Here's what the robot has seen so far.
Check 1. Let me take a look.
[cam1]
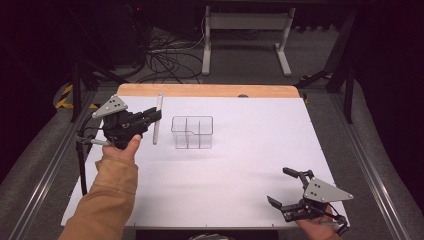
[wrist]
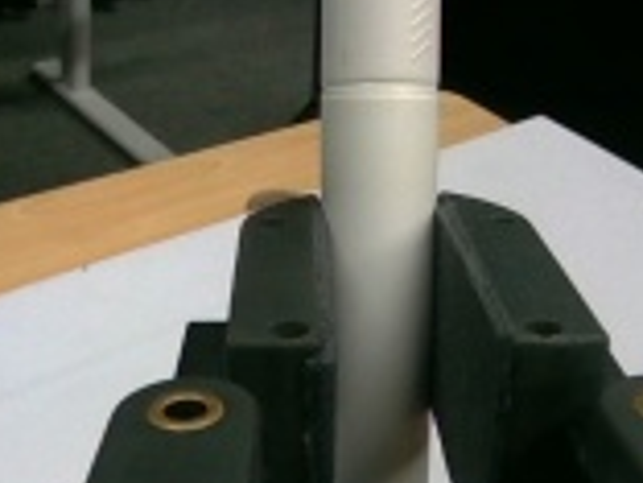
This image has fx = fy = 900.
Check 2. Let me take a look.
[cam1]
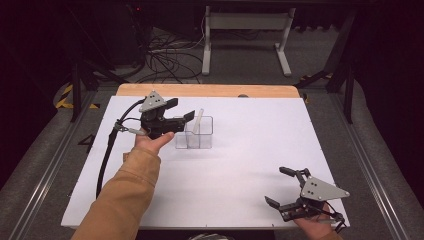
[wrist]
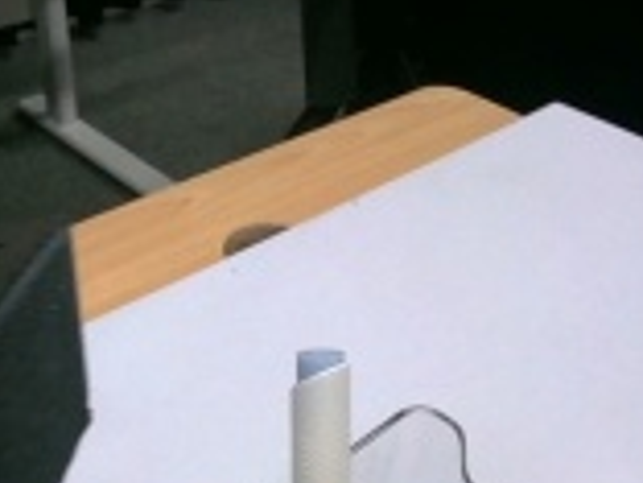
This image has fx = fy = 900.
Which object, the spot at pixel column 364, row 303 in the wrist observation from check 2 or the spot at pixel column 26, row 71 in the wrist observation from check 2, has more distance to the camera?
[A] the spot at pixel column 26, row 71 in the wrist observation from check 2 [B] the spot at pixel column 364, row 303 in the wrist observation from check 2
[A]
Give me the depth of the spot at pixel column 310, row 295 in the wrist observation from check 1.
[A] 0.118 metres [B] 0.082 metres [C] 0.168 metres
[B]
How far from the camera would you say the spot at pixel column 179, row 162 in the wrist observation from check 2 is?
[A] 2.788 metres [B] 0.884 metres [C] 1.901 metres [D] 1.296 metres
[C]
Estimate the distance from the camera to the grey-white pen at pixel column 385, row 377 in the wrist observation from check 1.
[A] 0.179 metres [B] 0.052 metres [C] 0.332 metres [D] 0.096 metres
[D]
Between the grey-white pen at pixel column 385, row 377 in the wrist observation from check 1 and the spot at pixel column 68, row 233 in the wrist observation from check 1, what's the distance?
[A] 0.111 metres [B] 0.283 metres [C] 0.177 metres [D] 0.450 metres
[D]
